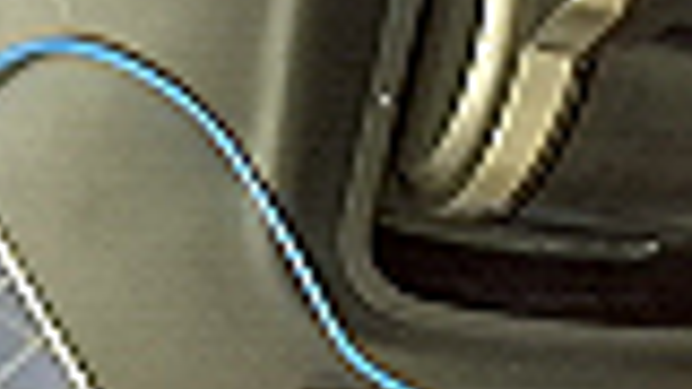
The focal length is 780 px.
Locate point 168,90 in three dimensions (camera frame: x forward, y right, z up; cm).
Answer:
(28.4, -6.2, 3.6)

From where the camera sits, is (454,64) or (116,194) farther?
(116,194)

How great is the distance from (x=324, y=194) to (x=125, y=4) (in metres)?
0.10

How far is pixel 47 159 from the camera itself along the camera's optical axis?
0.940ft

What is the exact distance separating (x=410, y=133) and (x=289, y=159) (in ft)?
0.18

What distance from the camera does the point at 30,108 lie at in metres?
0.28

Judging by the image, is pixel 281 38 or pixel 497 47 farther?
pixel 281 38

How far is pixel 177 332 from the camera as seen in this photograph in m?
0.31

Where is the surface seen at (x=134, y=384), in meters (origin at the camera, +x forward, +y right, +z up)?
(0.308, -0.082, -0.075)

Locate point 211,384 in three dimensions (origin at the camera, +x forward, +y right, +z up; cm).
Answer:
(31.5, -5.4, -7.7)

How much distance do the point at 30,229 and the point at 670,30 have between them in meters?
0.23

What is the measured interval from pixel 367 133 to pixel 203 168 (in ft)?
0.22

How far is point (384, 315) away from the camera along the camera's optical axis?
1.005 feet

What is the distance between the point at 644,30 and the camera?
0.642ft

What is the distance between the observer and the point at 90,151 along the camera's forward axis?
0.947ft

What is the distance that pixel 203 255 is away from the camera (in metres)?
0.30

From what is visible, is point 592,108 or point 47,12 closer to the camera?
point 592,108

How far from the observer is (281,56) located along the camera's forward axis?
0.959ft

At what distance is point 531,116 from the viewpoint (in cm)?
22.3

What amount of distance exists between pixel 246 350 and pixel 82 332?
0.202 feet

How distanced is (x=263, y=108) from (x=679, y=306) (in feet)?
0.66
